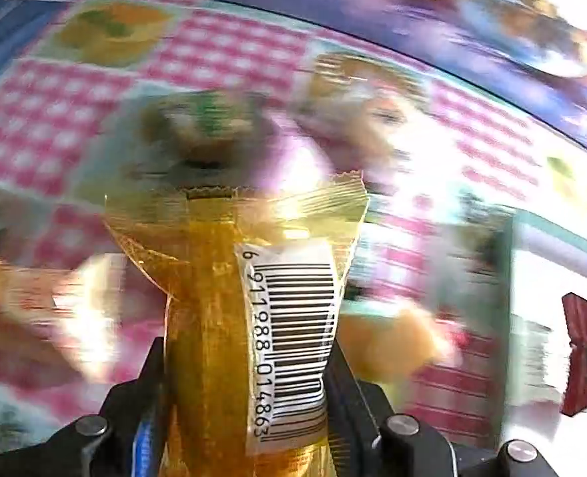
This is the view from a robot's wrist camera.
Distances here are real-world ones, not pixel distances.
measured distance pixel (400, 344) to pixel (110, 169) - 8.4 inches
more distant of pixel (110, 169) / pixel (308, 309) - Pixel (110, 169)
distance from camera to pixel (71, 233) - 9.0 inches
